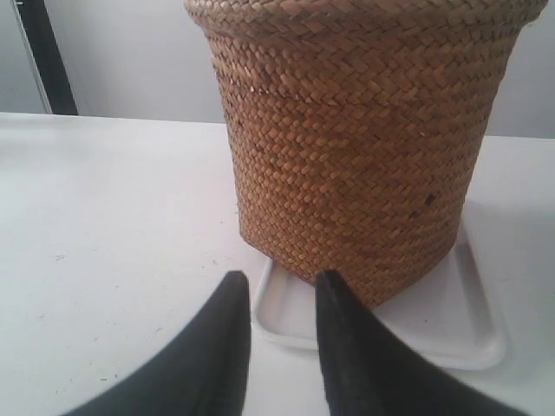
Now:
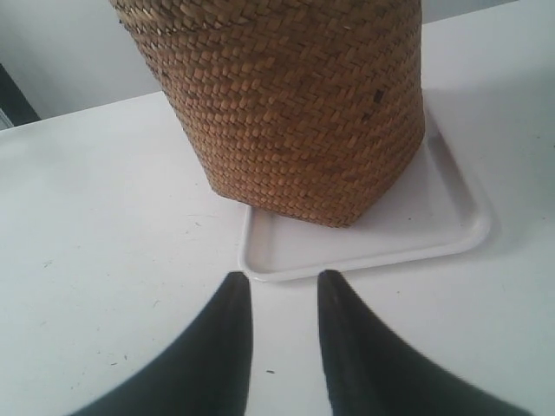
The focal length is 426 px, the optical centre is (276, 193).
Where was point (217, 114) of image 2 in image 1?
[276, 172]
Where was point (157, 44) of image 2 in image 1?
[244, 97]
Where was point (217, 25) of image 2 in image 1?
[308, 100]
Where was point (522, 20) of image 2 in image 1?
out of view
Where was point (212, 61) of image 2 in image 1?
[291, 127]
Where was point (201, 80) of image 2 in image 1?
[274, 139]
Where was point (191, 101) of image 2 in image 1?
[255, 153]
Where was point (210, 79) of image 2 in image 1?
[282, 141]
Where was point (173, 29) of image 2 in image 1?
[266, 91]
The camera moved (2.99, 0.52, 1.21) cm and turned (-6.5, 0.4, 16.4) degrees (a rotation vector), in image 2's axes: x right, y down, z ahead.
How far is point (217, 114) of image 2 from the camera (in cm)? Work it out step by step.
In image 1: (276, 172)
Lens distortion: small
Corrected for the turn = (276, 172) rotated by (6.5, -0.4, -16.4) degrees = (260, 125)
Disparity in x = 260 - 217 = 43 px
Pixels from centre = 260 - 276 = -16 px
Depth = (focal length × move right - pixels from centre × move ahead) / disparity = (426 × 2.99 - (-16) × 1.21) / 43 = (1273.74 - (-19.36)) / 43 = 1293.1 / 43 = 30.1 cm
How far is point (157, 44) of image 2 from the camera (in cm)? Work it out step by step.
In image 1: (244, 97)
Lens distortion: small
Corrected for the turn = (244, 97) rotated by (6.5, -0.4, -16.4) degrees = (206, 59)
Disparity in x = 206 - 157 = 49 px
Pixels from centre = 206 - 276 = -70 px
Depth = (focal length × move right - pixels from centre × move ahead) / disparity = (426 × 2.99 - (-70) × 1.21) / 49 = (1273.74 - (-84.7)) / 49 = 1358.44 / 49 = 27.7 cm
